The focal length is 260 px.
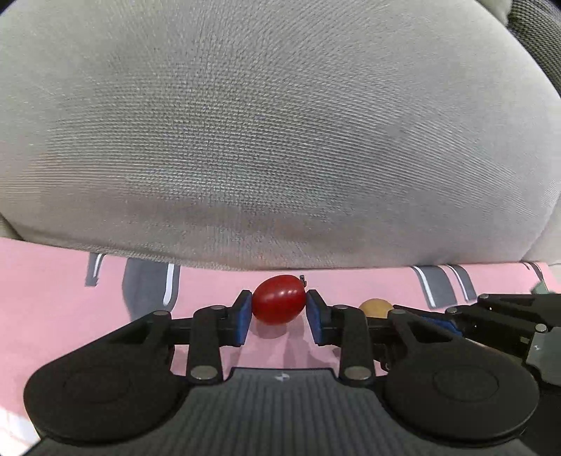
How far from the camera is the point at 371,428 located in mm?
42

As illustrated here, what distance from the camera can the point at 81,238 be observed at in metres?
0.168

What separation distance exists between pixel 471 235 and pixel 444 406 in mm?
256

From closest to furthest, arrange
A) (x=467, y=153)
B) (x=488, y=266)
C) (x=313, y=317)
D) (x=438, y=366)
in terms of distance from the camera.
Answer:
(x=438, y=366)
(x=313, y=317)
(x=467, y=153)
(x=488, y=266)

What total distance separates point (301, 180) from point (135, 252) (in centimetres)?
13.9

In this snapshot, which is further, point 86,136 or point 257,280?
point 257,280

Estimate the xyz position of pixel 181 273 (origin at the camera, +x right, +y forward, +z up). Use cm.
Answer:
(-7.9, 19.2, -3.1)

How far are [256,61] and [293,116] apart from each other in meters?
0.039

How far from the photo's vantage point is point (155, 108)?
0.122 metres

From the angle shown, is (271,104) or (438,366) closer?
(438,366)

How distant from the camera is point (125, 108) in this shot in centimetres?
11.8

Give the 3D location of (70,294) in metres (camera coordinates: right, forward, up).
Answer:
(-0.153, 0.138, -0.043)

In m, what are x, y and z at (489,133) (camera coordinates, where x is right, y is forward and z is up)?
(0.176, 0.160, 0.086)

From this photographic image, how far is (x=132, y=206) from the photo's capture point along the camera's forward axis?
0.520ft

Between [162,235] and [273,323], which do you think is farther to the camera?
[162,235]

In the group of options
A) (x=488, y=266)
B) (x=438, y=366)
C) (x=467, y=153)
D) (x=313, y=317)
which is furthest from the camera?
(x=488, y=266)

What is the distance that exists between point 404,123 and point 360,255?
11.7 centimetres

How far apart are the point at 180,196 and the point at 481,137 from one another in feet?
0.780

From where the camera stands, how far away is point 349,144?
0.505ft

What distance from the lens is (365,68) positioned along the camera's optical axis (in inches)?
4.98

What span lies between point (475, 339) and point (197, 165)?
197 millimetres

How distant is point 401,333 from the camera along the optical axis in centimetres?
8.0

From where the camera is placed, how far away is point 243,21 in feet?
0.339
